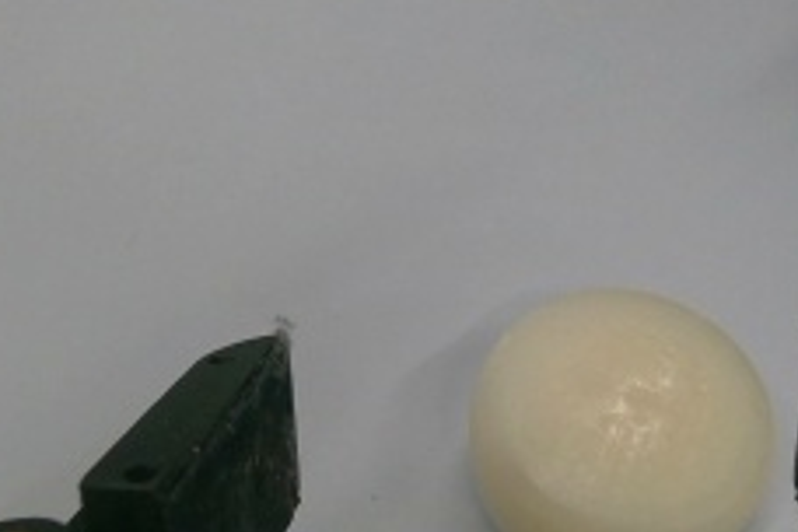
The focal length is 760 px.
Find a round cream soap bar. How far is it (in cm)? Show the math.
Position in the image: (621, 425)
Edge pixels: (474, 441), (771, 441)
Size in pixels = 771 − 474 = 297 px
Actual size ≈ 6.3 cm
Depth = focal length × actual size ÷ size in pixels = 760 × 6.3 ÷ 297 = 16.1 cm
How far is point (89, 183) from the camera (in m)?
0.241
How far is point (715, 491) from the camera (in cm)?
15.3
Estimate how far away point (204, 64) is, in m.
0.278
